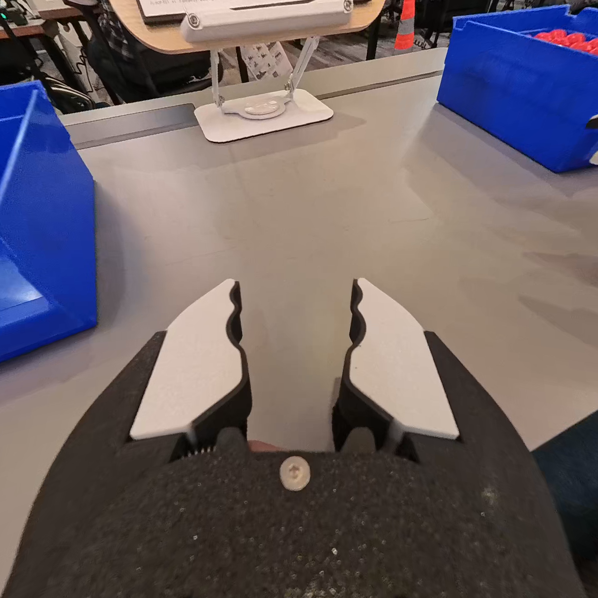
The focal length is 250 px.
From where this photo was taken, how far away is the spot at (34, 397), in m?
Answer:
0.180 metres or so.
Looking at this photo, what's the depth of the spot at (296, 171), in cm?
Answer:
It's roughly 34.2 centimetres from the lens.
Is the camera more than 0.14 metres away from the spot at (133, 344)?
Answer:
Yes.
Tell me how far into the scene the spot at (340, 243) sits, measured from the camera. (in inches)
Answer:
10.2 inches from the camera.
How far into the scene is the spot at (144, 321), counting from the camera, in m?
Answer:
About 0.213 metres.
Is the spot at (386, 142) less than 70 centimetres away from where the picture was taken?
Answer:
Yes.
